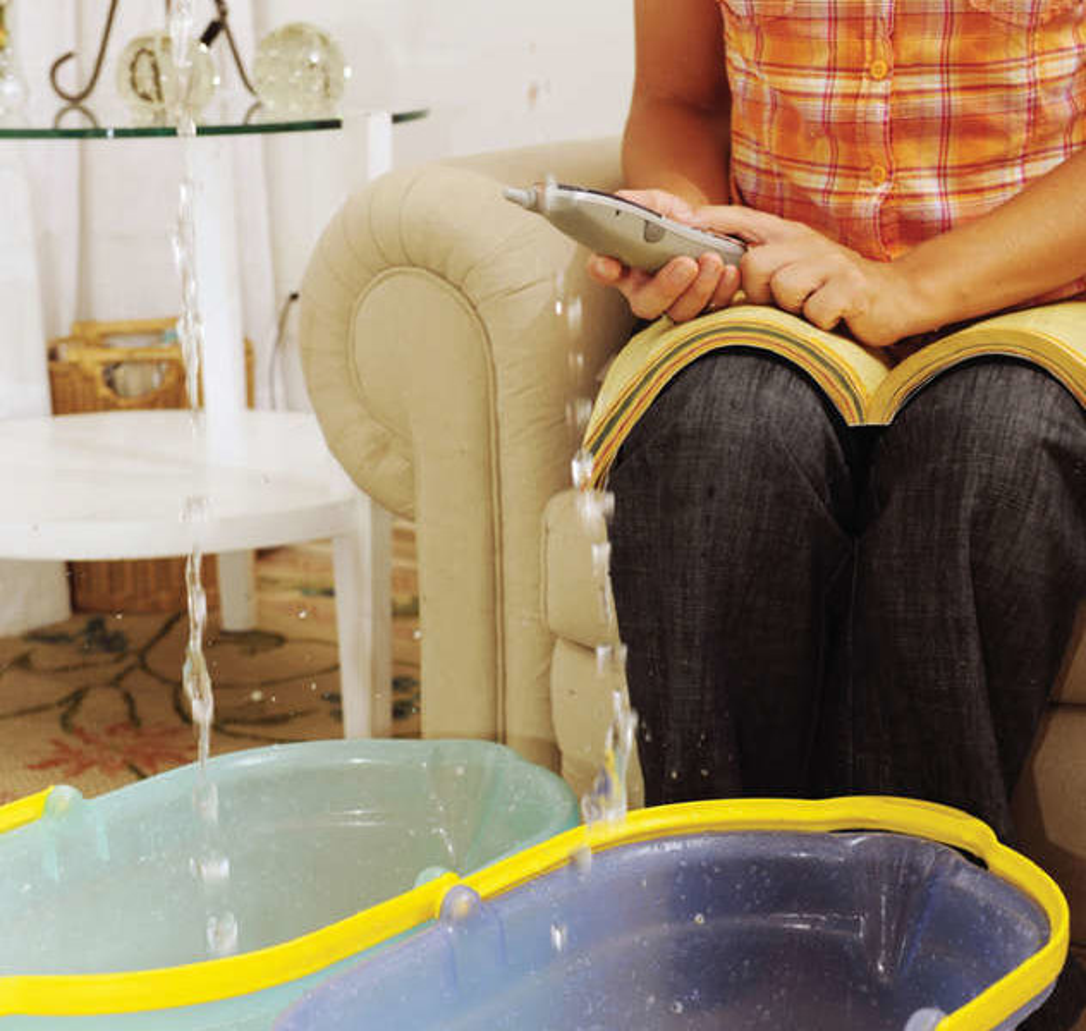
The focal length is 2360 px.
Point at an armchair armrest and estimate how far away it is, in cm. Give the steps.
Location: (461, 404)
Opposite edges: (451, 162), (481, 734)
Size in the image = sqrt((481 - 451)^2 + (734 - 162)^2) = 573 px
Actual size: about 50.7 cm
Distance = focal length * actual size / size in the image = 2360 * 50.7 / 573 = 208.8 cm
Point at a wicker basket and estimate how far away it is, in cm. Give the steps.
Location: (128, 390)
Opposite edges: (117, 322), (138, 610)
Size in the image = sqrt((138 - 117)^2 + (610 - 322)^2) = 289 px
Actual size: about 35.1 cm
Distance = focal length * actual size / size in the image = 2360 * 35.1 / 289 = 286.6 cm
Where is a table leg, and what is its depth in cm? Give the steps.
Location: (365, 621)
Opposite edges: (365, 495), (366, 736)
Size in the image = sqrt((366 - 365)^2 + (736 - 495)^2) = 241 px
Actual size: about 24.1 cm
Distance = focal length * actual size / size in the image = 2360 * 24.1 / 241 = 236.0 cm
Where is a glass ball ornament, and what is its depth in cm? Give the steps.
Location: (162, 78)
Opposite edges: (117, 74), (217, 81)
Size in the image = sqrt((217 - 117)^2 + (81 - 74)^2) = 100 px
Actual size: about 10.8 cm
Distance = focal length * actual size / size in the image = 2360 * 10.8 / 100 = 254.9 cm
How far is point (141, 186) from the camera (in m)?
3.02
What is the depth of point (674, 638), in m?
1.77
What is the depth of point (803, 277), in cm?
184.3
